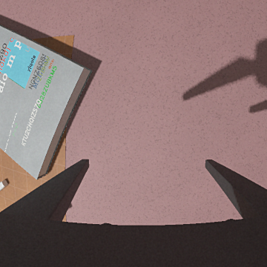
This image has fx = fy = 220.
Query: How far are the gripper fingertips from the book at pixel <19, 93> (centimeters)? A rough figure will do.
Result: 21
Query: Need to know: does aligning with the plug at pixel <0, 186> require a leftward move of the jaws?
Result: Yes.
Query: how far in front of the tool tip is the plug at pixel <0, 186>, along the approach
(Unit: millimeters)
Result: 144
